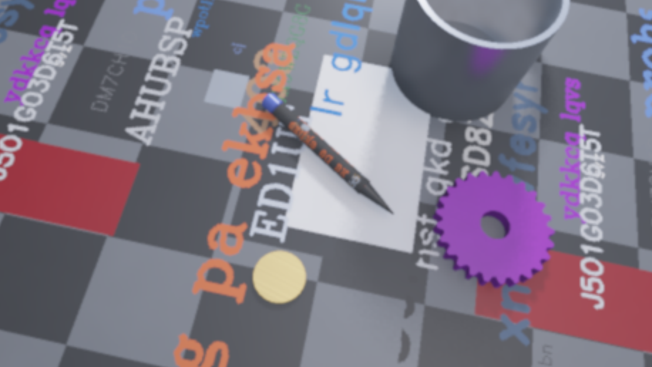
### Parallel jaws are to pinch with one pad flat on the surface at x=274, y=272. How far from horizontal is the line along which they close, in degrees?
90 deg

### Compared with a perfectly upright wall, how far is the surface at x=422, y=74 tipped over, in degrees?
2 deg

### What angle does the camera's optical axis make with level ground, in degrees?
66 deg

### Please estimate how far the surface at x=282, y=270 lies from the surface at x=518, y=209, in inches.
5 inches

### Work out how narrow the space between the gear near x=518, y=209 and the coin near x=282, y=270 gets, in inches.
3 inches

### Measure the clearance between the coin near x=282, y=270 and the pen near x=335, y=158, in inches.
2 inches

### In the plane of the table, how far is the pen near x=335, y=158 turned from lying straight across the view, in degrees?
44 deg

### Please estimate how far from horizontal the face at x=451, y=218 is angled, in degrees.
0 deg

